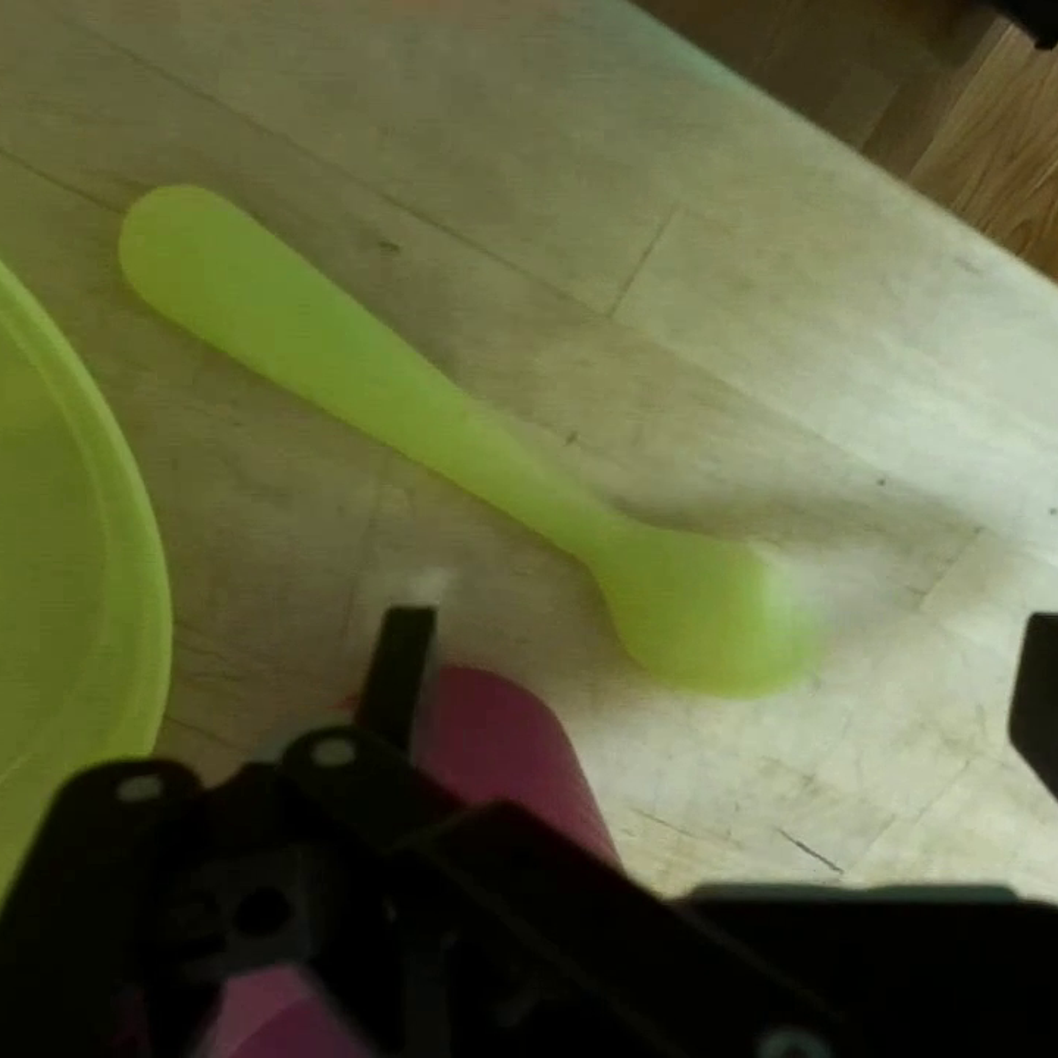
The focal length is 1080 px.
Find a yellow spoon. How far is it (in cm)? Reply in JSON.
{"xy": [716, 622], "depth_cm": 21.7}
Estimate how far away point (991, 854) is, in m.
0.264
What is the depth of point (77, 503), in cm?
19.8
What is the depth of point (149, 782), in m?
0.107
